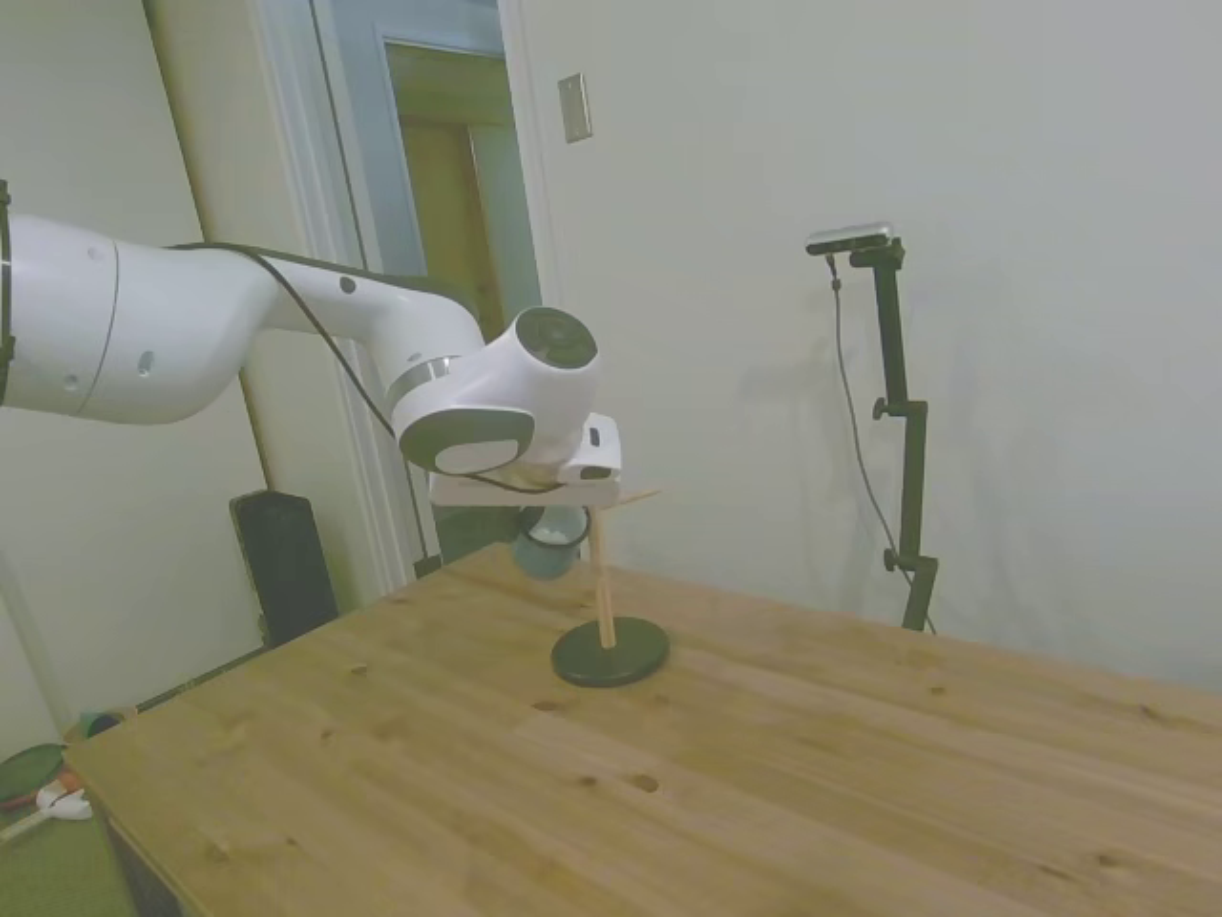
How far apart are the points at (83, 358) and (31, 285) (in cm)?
4.2
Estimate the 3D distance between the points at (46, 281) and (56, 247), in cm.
2.3
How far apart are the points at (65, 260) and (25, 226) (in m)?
0.03
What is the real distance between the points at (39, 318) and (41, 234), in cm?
5.0
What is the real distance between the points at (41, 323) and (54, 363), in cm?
2.2
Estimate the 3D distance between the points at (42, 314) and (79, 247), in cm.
4.6
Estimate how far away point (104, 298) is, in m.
0.41
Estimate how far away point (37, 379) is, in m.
0.41
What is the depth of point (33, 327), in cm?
39.1
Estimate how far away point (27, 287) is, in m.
0.39
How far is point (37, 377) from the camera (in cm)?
40.4
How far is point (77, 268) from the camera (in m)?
0.41
